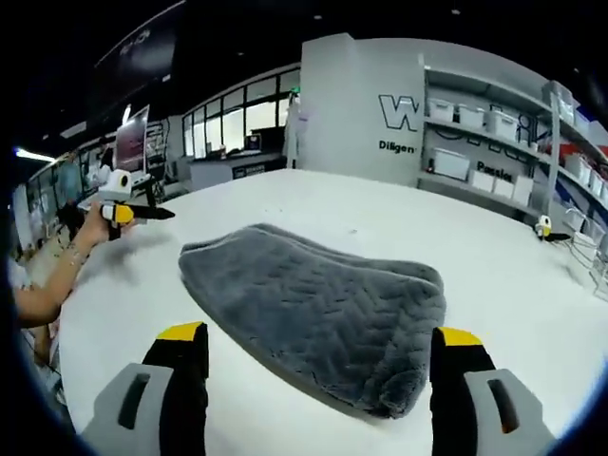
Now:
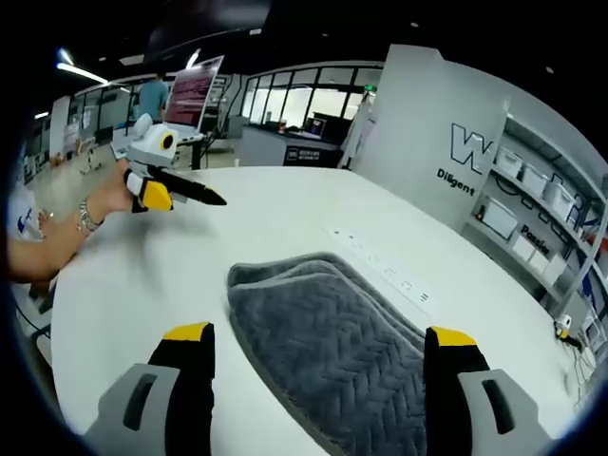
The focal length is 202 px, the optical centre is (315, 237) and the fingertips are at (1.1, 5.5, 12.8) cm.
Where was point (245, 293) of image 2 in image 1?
[189, 256]
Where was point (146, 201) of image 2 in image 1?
[118, 219]
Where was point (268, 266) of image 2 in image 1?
[210, 242]
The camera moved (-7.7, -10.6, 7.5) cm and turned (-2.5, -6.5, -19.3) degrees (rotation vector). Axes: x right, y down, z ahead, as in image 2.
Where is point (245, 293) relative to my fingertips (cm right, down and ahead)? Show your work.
Match in image 1: (189, 256)
Lens distortion: too large to triangulate
Depth ≈ 21.1 cm
Right of the camera ≈ -7.9 cm
Down from the camera ≈ 6.3 cm
From the fingertips = (right, down, depth) - fingertips = (-7.9, 6.3, 21.1) - (1.1, 5.5, 12.8) = (-9.0, 0.8, 8.3) cm
Between the fingers? no
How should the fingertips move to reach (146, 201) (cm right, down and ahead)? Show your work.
Match in image 1: (118, 219)
Lens distortion: too large to triangulate
Depth ≈ 17.7 cm
Right of the camera ≈ -20.4 cm
Down from the camera ≈ -4.3 cm
From the fingertips = (right, down, depth) - fingertips = (-20.4, -4.3, 17.7) - (1.1, 5.5, 12.8) = (-21.5, -9.8, 4.9) cm
Between the fingers? no
